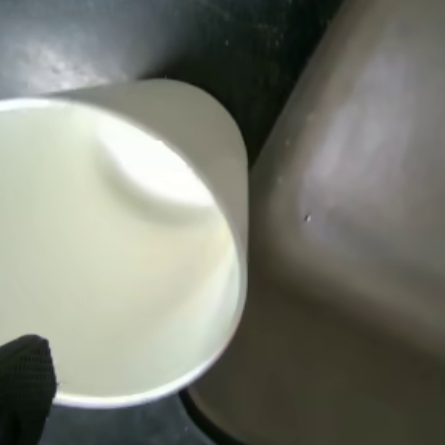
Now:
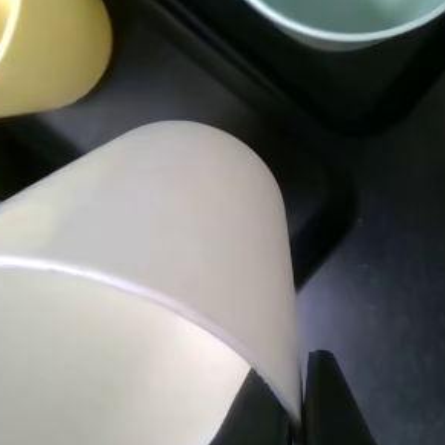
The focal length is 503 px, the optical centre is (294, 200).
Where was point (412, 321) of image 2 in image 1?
out of view
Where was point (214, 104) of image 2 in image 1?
out of view
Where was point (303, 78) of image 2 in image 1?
out of view
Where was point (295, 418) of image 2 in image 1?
on the gripper
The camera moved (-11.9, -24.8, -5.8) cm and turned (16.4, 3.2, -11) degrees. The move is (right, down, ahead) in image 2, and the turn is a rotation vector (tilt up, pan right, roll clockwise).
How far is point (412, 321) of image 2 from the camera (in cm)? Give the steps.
Same point in image 1: out of view, so can't triangulate
Depth by eye ≈ 20.9 cm
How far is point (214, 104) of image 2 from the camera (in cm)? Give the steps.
Same point in image 1: out of view, so can't triangulate
Depth by eye ≈ 19.7 cm
